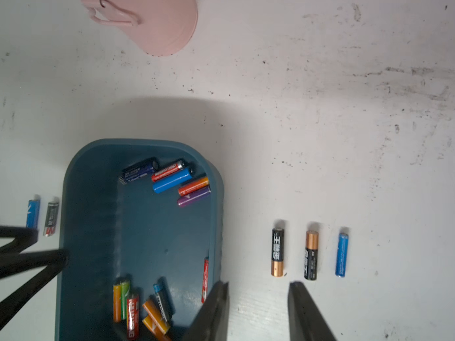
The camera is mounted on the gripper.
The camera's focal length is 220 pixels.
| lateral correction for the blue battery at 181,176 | left |
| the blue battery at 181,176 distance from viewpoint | 0.263 metres |
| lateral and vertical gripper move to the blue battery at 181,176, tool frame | left by 0.087 metres / down by 0.037 metres |
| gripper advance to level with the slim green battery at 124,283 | 0.124 metres |
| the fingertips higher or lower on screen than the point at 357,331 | higher |
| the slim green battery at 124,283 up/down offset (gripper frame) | down by 0.156 metres |
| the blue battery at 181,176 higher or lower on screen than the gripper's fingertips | higher |
